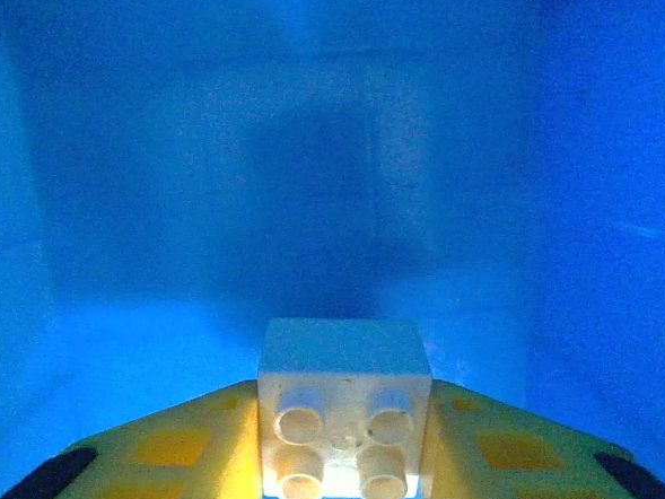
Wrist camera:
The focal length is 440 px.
1. Say how far pixel 53,322 is from the white brick located at 344,427.
roughly 8.0 cm
2. what depth is pixel 491,115 at
roughly 10.9 cm
3. Relative to the white brick located at 344,427, how far back does pixel 460,117 sit?
roughly 2.5 cm
4. Given 4 cm, is pixel 176,445 nearer the camera than that? Reply YES or NO.
NO
5. Depth to pixel 346,299, please.
roughly 11.8 cm
